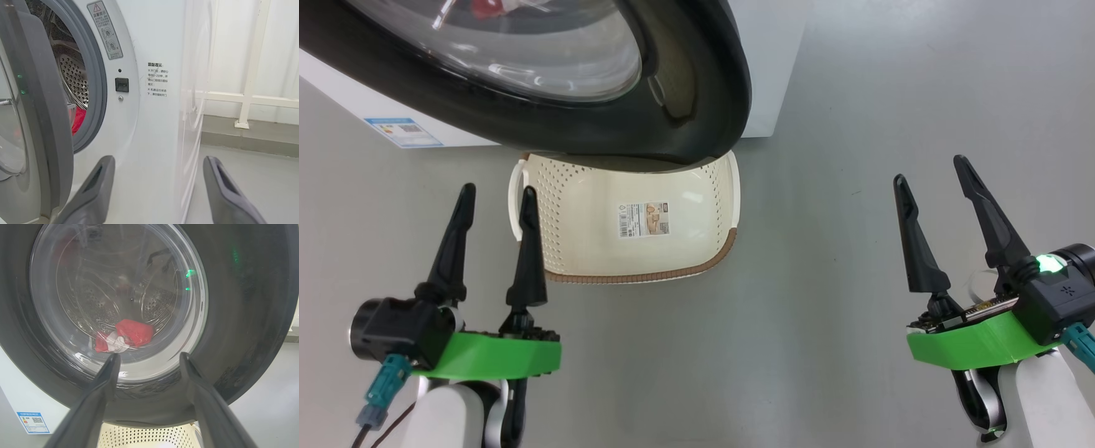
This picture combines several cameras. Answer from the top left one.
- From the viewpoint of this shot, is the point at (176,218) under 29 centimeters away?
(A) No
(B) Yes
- A
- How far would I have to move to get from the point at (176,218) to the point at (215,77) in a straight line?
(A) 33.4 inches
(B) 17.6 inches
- A
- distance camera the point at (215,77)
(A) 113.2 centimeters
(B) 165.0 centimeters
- A
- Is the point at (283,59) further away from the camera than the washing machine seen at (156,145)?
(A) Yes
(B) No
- A
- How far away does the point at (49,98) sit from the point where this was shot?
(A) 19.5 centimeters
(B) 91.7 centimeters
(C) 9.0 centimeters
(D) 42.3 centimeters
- A
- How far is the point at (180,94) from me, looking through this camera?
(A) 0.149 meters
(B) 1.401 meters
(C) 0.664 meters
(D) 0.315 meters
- D
